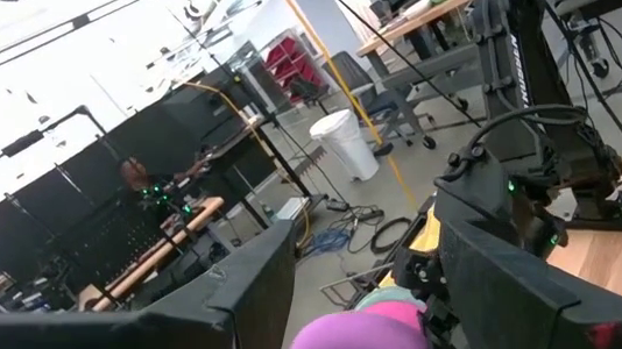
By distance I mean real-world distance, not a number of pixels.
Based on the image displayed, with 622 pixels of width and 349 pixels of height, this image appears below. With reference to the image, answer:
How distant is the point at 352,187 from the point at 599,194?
3093 millimetres

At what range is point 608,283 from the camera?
0.507 m

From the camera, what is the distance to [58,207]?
8.922 ft

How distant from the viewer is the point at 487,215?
0.296 meters

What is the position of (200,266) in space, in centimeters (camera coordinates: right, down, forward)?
(-81.7, 69.2, 287.4)

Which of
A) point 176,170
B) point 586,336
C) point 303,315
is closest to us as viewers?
point 586,336

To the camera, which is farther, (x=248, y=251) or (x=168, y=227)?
(x=168, y=227)

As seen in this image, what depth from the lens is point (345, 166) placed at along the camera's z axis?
143.59 inches

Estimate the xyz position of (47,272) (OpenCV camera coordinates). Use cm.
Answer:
(-177.5, 66.4, 264.3)

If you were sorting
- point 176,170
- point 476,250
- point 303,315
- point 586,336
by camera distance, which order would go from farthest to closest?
point 176,170 → point 303,315 → point 476,250 → point 586,336

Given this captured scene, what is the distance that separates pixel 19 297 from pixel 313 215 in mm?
2219

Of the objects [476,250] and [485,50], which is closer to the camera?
[476,250]

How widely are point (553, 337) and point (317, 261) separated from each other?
2828 mm

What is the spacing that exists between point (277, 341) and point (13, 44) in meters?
4.031

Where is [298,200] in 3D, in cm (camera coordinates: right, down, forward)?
(-11.0, 24.7, 359.4)

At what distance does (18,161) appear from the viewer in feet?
9.259

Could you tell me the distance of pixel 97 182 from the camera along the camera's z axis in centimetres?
278.5

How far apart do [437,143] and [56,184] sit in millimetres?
3027

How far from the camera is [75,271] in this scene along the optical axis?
2.507 meters

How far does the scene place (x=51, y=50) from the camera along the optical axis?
10.995 ft

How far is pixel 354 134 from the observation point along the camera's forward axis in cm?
348.8

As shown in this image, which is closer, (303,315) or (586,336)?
(586,336)

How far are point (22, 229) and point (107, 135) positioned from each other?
0.829 metres
